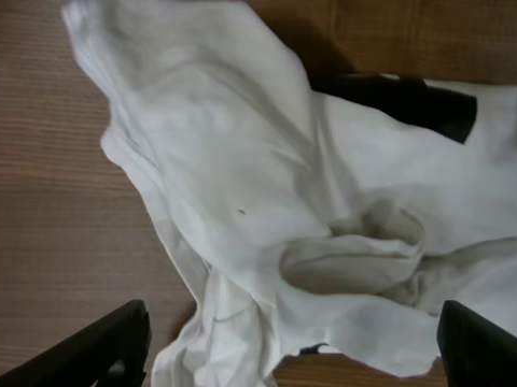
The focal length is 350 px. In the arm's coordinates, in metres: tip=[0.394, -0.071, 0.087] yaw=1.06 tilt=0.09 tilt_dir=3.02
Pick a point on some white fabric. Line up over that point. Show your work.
White fabric: pixel (323, 208)
Where the gripper would land: (297, 256)
Gap right in the image ≈ 0.009 m
Gap up in the image ≈ 0.017 m
Image right, in the arm's axes = (cos(yaw), sin(yaw)) = (cos(1.06), sin(1.06)) = (0.489, 0.872)
Image up, in the arm's axes = (-sin(yaw), cos(yaw)) = (-0.872, 0.489)
Move = gap right * image right + gap up * image up = 0.009 * (0.489, 0.872) + 0.017 * (-0.872, 0.489) = (-0.010, 0.016) m
New position = tip + move = (0.394, -0.071) + (-0.010, 0.016) = (0.384, -0.055) m
Length of the move = sqrt((-0.010)^2 + 0.016^2) = 0.019 m
Lined up before moving (within 0.02 m)? 0.019 < 0.02, so yes
